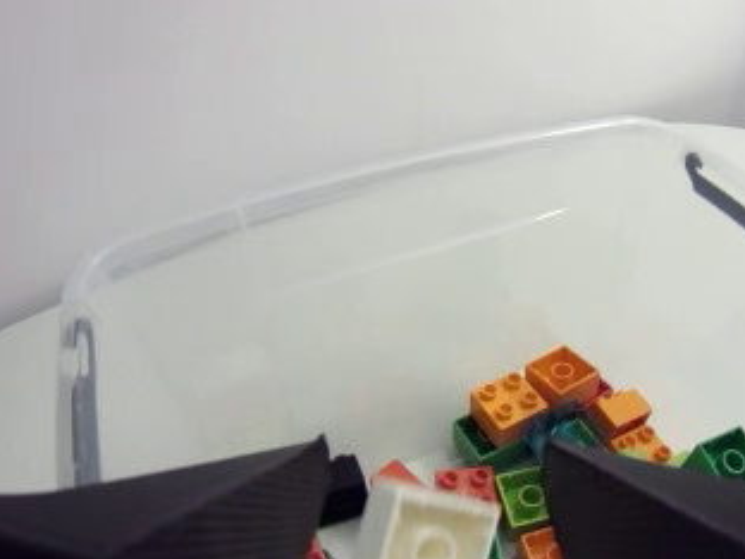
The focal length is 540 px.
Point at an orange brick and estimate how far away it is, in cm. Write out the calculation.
Location: (507, 400)
Opposite edges: (480, 429), (527, 385)
Apparent span = √((527 − 480)² + (429 − 385)²) = 64 px
Real span ≈ 3.5 cm
Distance = focal length × real span / apparent span = 540 × 3.5 / 64 = 29.5 cm
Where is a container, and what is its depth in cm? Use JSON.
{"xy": [309, 314], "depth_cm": 22.5}
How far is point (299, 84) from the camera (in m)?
0.436
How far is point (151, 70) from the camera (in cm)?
35.7
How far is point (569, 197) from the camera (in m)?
0.253
